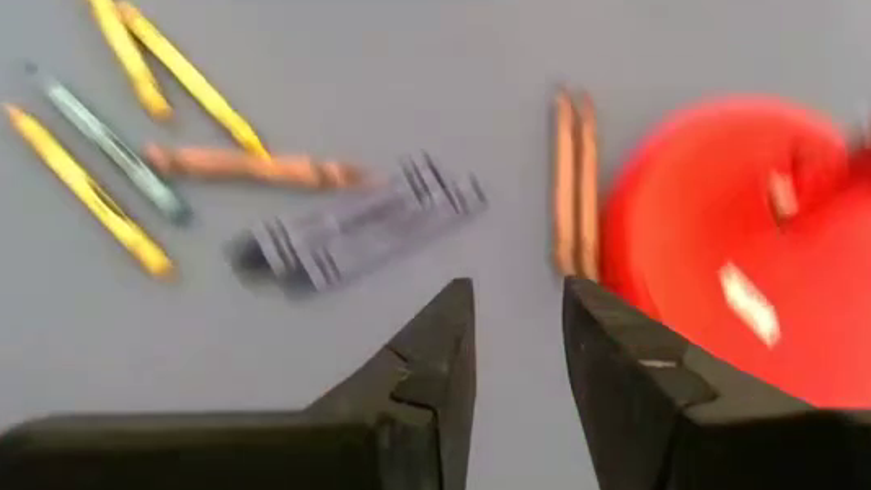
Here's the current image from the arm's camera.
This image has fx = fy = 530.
Is the yellow crayon at (131, 236) positioned less than 100 millimetres from the arm's fingertips? (yes/no)
no
